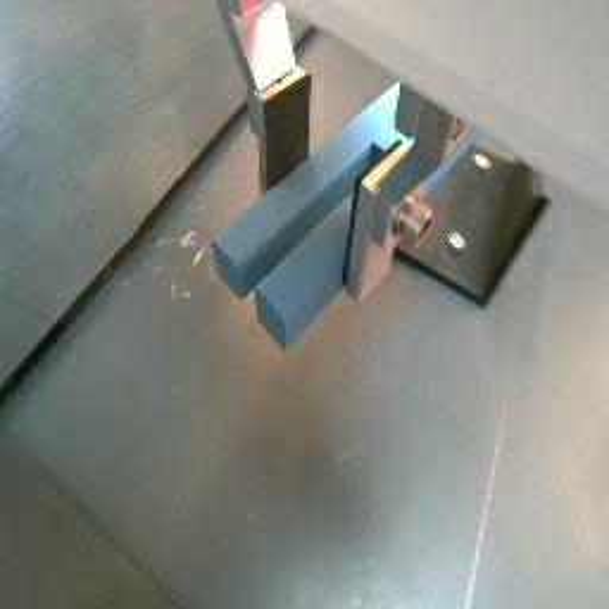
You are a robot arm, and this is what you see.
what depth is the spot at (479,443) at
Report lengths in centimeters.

21.2cm

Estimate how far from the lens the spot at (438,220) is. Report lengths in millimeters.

276mm

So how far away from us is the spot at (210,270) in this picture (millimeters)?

255mm

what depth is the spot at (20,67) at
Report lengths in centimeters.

21.5cm

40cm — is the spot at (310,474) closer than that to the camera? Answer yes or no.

Yes

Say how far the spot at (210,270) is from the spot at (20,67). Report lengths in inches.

5.5in

